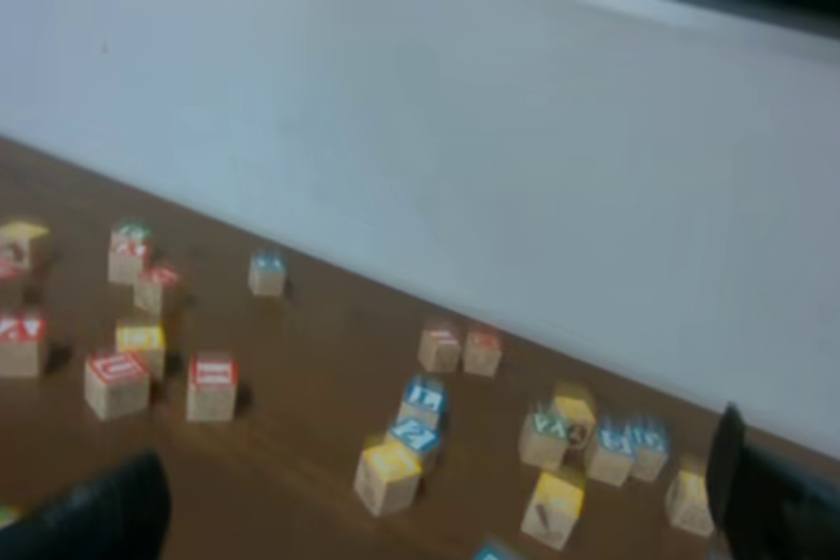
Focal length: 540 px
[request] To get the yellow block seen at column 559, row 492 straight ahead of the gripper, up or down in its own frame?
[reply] down
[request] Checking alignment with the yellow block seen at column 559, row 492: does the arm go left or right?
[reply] right
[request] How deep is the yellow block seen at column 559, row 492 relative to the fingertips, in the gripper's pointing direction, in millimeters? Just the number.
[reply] 198
